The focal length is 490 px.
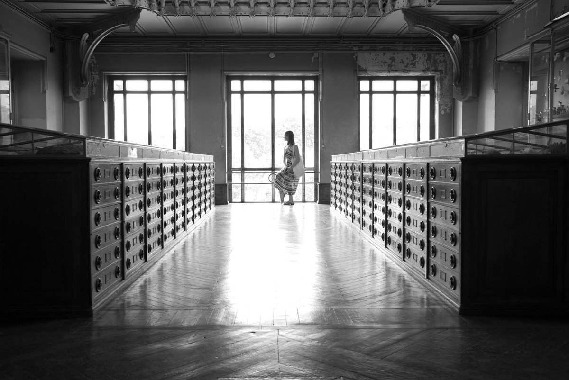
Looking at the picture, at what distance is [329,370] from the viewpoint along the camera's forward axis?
2576 mm

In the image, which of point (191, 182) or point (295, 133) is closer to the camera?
point (191, 182)

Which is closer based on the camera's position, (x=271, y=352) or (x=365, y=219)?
(x=271, y=352)

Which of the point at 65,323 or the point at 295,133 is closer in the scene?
the point at 65,323

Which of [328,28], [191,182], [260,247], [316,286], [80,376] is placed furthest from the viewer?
[328,28]

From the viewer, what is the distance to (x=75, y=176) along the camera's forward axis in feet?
11.5

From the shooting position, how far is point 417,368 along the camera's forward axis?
2.60 metres

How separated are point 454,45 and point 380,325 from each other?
11.6 metres

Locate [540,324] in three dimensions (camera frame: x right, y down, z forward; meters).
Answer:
(1.76, 0.93, 3.36)

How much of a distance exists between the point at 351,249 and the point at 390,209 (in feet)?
2.87

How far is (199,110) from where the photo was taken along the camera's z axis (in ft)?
46.3

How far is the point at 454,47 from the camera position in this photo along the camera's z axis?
43.0 ft

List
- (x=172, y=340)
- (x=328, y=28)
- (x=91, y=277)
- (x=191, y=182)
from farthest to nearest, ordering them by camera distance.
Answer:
(x=328, y=28)
(x=191, y=182)
(x=91, y=277)
(x=172, y=340)

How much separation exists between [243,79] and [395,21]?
464cm

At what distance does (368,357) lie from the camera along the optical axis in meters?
2.76

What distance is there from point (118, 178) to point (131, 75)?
11017mm

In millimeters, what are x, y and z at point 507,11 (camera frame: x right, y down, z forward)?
(5239, -4201, 11469)

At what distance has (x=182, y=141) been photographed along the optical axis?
14.5 m

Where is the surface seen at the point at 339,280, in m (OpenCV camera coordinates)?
(0.54, 0.88, 4.76)

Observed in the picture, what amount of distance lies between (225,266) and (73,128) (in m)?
9.76

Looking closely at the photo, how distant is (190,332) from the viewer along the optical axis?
10.5 feet

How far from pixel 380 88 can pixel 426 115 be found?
64.9 inches

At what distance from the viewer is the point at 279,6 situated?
37.6ft
